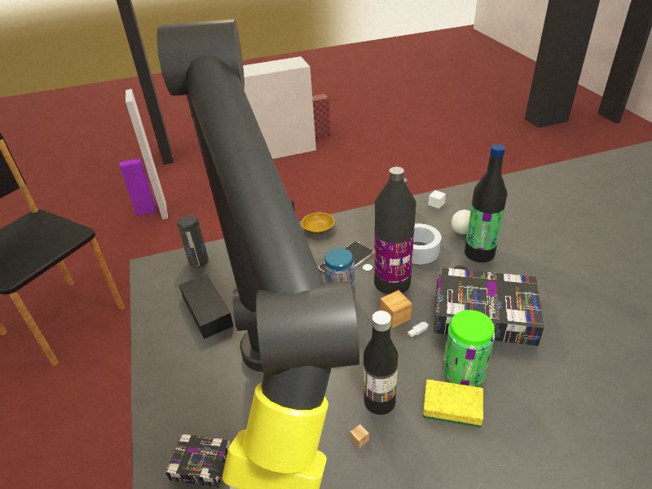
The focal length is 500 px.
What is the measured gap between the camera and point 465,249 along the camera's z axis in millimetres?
1277

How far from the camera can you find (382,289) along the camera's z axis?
1.19 metres

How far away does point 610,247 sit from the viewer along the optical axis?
127.7 centimetres

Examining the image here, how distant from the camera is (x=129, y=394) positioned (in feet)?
6.72

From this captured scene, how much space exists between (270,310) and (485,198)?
0.82 m

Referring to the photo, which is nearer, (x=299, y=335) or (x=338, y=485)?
(x=299, y=335)

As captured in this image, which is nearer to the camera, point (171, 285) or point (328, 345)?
point (328, 345)

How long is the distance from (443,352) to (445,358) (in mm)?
76

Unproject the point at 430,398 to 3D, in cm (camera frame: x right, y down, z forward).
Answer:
(19.4, 28.4, 92.6)

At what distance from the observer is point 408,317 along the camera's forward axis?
1.11 metres

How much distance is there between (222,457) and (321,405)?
0.46 meters

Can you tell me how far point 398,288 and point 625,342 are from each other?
0.48 metres

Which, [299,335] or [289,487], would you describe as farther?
[289,487]

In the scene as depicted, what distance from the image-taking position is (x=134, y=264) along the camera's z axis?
1.33 metres

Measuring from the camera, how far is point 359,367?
1023mm

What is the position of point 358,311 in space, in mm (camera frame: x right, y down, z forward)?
(74, 154, 1147)

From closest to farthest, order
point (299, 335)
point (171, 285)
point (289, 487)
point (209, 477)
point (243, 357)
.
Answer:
point (299, 335) → point (289, 487) → point (209, 477) → point (243, 357) → point (171, 285)

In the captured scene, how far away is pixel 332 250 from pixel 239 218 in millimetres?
603

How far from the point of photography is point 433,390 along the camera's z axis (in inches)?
36.93

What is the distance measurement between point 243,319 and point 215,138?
0.47 meters

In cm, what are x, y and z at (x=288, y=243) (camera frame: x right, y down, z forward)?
(-3.7, -0.1, 49.1)

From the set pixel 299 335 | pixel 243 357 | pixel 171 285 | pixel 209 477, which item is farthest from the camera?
pixel 171 285

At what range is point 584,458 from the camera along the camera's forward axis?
0.85 metres
